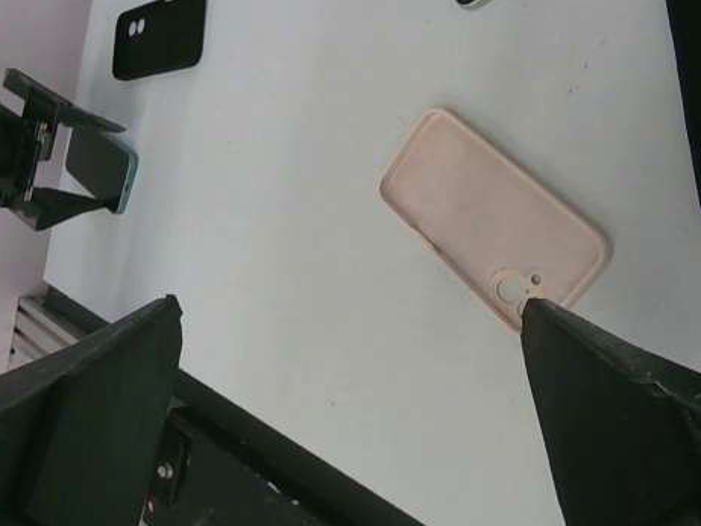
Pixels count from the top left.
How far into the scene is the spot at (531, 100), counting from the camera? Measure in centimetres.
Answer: 34.9 centimetres.
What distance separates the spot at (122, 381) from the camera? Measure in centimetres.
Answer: 11.3 centimetres.
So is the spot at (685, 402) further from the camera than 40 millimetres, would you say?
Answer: Yes.
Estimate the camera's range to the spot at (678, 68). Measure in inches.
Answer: 11.6 inches.
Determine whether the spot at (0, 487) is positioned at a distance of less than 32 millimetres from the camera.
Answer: No.
